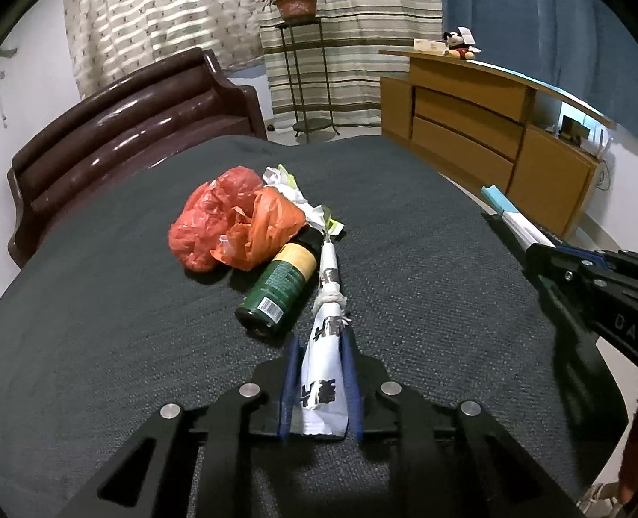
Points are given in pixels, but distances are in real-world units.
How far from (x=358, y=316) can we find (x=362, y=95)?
6.675ft

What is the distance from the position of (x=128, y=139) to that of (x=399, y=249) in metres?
1.952

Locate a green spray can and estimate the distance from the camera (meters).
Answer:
[277,282], 0.128 meters

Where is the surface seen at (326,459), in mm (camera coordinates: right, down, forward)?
(3, 81, 84)

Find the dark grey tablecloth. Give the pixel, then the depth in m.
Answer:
(101, 308), 0.157 m

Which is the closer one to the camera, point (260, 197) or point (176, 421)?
point (176, 421)

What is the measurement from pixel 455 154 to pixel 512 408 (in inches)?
52.60

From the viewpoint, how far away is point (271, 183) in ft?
0.669

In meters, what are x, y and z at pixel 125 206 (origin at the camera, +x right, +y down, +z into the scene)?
(-0.270, -0.078, 0.290)

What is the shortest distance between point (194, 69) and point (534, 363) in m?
2.248

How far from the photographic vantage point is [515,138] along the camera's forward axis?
74.7 cm

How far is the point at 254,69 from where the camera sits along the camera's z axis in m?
1.662

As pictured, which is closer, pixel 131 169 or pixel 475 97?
pixel 475 97

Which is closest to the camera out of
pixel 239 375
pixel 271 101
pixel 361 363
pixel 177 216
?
pixel 361 363

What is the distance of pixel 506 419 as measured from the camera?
0.259 ft

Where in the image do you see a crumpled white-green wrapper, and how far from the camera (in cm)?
(314, 213), 17.1 cm

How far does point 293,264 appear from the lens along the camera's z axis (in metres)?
0.136

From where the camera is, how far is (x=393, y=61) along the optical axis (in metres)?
1.399

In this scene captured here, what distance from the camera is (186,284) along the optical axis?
0.531ft

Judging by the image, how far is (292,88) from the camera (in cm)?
165.1
